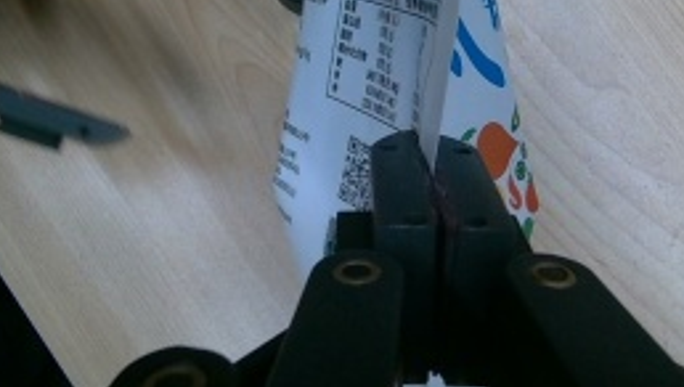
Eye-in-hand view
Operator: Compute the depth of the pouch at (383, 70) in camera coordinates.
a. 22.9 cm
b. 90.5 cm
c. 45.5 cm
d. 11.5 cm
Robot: d
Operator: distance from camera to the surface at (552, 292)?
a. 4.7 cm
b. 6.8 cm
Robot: b
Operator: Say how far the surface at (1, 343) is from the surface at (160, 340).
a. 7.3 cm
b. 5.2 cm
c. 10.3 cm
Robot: c
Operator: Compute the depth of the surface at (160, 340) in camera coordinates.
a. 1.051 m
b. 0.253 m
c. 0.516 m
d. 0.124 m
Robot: b
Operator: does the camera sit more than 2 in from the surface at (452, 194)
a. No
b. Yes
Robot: b
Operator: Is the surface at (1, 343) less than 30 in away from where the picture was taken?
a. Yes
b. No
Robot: a
